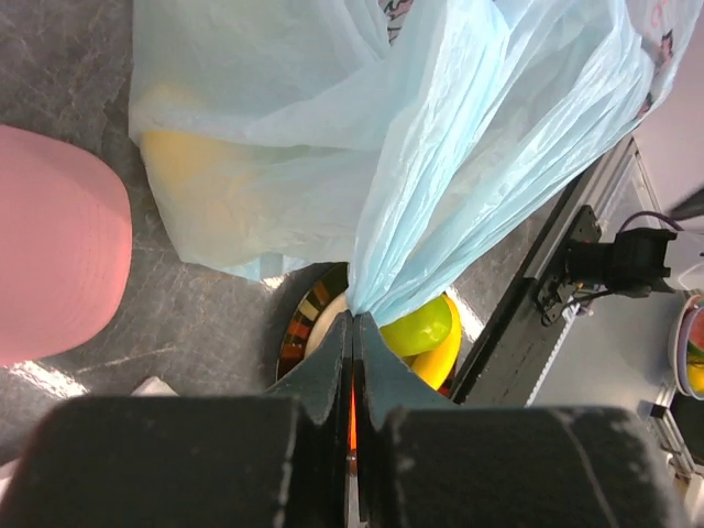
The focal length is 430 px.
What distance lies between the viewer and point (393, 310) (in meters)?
0.153

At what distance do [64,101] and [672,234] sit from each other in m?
0.634

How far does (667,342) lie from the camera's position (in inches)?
35.68

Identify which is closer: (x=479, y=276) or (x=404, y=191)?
(x=404, y=191)

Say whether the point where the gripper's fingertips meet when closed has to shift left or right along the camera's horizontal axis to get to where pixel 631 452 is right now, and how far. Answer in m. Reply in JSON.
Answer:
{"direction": "right", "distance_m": 0.022}

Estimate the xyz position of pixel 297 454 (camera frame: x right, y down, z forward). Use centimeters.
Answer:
(-0.5, 1.6, 3.7)

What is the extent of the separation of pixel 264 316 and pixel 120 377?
0.393 feet

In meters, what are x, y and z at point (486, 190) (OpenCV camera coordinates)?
(0.046, -0.027, 0.153)

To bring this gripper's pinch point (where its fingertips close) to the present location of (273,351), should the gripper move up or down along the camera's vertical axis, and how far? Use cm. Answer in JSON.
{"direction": "down", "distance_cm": 5.9}

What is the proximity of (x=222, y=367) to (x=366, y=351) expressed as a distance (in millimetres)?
289

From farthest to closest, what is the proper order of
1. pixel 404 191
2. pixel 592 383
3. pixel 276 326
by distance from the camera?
1. pixel 592 383
2. pixel 276 326
3. pixel 404 191

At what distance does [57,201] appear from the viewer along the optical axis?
0.849 feet

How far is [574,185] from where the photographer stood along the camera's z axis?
2.230 feet

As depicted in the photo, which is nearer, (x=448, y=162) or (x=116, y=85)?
(x=448, y=162)

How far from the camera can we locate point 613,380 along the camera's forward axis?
77.4 cm

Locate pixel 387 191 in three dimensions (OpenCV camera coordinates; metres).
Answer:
(0.009, -0.022, 0.130)

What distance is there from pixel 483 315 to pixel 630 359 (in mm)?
455

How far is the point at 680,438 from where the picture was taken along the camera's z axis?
910mm

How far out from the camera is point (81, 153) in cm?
28.1

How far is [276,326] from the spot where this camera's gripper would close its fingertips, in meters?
0.252

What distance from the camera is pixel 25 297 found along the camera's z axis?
0.253 metres

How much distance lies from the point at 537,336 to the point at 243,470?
2.157 ft

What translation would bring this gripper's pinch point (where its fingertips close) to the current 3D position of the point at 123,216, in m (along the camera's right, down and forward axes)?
(-0.151, -0.051, 0.129)

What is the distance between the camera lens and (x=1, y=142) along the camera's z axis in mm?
257

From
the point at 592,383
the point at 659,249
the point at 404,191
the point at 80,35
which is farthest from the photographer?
the point at 592,383

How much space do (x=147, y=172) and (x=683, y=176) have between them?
88.6 cm

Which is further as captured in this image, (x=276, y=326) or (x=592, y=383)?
(x=592, y=383)
